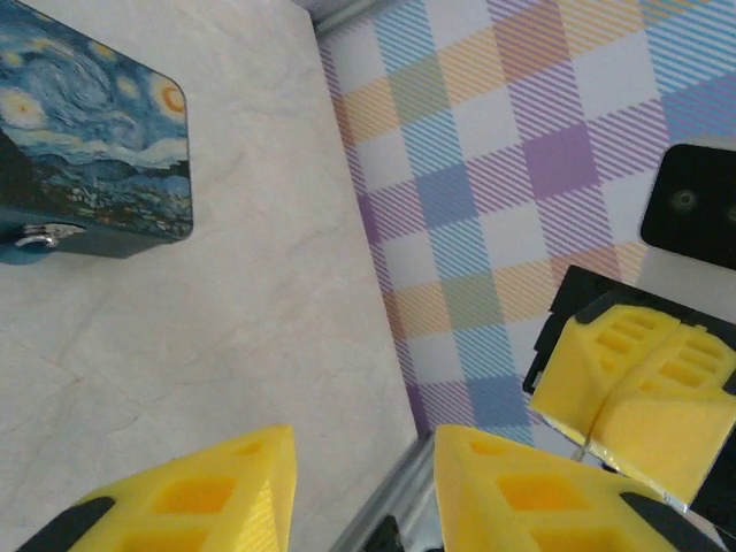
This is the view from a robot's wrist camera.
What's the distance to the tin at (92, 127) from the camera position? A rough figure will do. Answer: 28 centimetres.
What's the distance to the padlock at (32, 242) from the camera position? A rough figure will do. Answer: 28 centimetres.
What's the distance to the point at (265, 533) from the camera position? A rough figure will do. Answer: 7 centimetres.
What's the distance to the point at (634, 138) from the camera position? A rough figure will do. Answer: 60 centimetres.
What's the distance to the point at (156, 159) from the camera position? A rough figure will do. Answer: 32 centimetres.
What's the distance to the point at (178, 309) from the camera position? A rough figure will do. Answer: 40 centimetres.
